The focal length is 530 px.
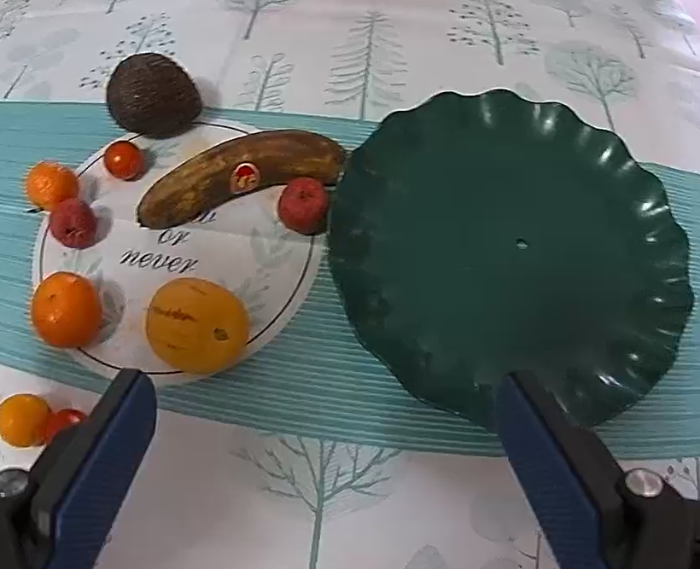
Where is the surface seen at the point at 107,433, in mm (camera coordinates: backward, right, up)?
(-90, -46, -30)

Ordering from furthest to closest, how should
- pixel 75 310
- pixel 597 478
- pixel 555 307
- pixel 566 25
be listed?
pixel 566 25 → pixel 555 307 → pixel 75 310 → pixel 597 478

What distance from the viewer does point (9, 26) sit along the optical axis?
0.440 metres

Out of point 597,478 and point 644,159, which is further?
point 644,159

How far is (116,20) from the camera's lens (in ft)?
1.427

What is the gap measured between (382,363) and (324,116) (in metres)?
0.202

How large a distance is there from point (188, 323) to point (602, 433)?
0.788ft

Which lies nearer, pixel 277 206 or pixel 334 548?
pixel 334 548

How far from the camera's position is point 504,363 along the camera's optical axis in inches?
11.26

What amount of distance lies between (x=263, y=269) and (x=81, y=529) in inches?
9.85

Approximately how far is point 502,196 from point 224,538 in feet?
0.885

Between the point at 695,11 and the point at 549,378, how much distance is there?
1.759 ft

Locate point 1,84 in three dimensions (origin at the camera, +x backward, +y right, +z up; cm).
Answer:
(-39.7, -34.0, 18.7)

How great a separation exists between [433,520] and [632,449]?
12.7 centimetres

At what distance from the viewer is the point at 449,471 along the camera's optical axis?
268 millimetres

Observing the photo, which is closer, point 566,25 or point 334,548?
point 334,548

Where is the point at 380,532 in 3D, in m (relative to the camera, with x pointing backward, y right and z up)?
(-0.253, 0.017, -0.131)

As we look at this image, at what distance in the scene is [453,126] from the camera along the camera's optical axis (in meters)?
0.350

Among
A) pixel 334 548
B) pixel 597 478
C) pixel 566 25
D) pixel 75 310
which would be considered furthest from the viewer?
pixel 566 25

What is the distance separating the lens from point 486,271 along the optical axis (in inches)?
12.26

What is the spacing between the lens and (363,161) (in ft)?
1.068

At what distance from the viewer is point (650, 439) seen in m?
0.272

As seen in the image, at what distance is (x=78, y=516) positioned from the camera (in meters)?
0.075
